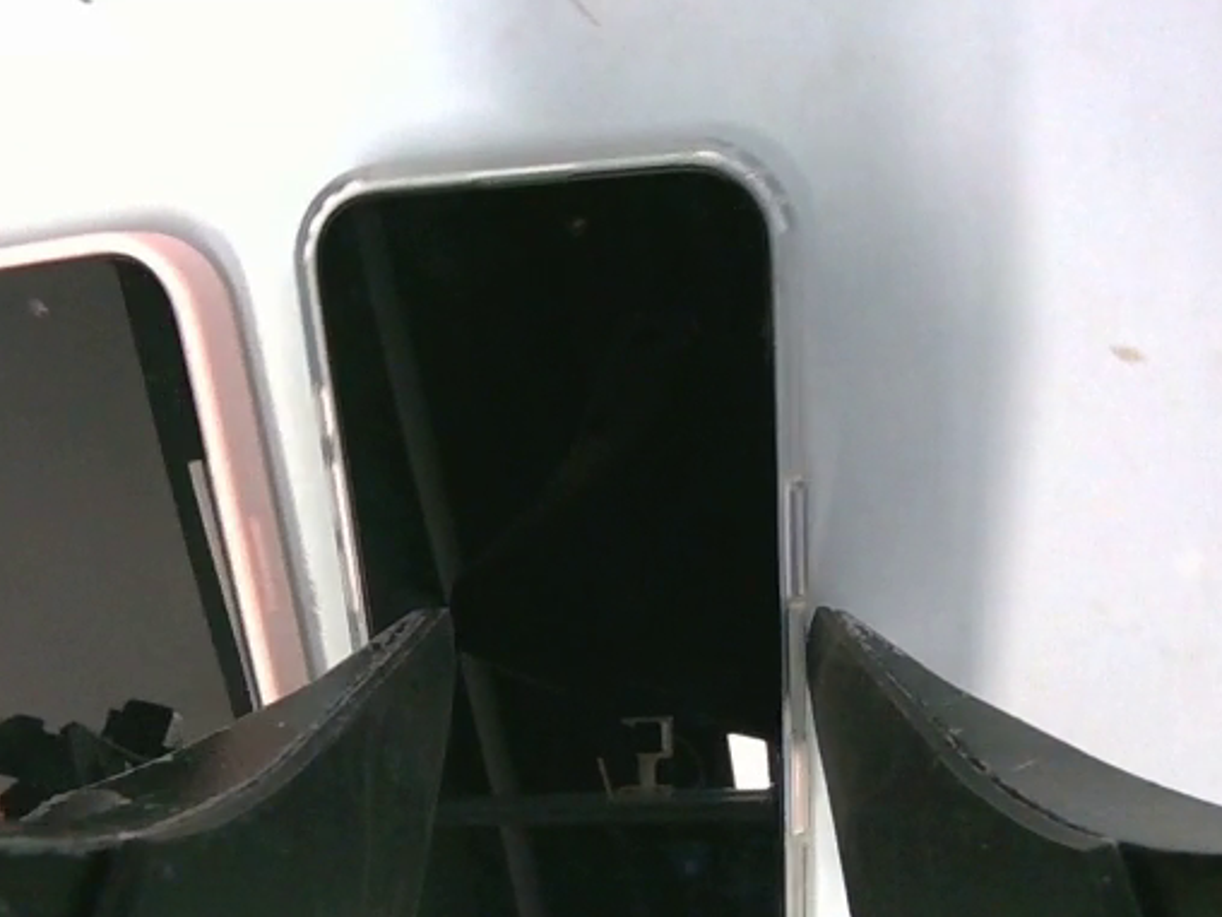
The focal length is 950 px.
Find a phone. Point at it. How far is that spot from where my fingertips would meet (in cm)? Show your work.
Where the fingertips would meet: pixel (628, 631), depth ≈ 14.9 cm
Phone: pixel (73, 559), depth ≈ 17.4 cm
Forward = object depth − fingertip depth = 17.4 − 14.9 = 2.5 cm
Right of the fingertips ≈ -10.4 cm
Down from the fingertips ≈ -1.0 cm
Distance = √(forward² + right² + down²) = √(2.5² + (-10.4)² + (-1.0)²) = 10.7 cm
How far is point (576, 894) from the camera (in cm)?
17.1
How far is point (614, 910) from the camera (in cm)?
17.0
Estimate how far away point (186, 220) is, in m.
0.16
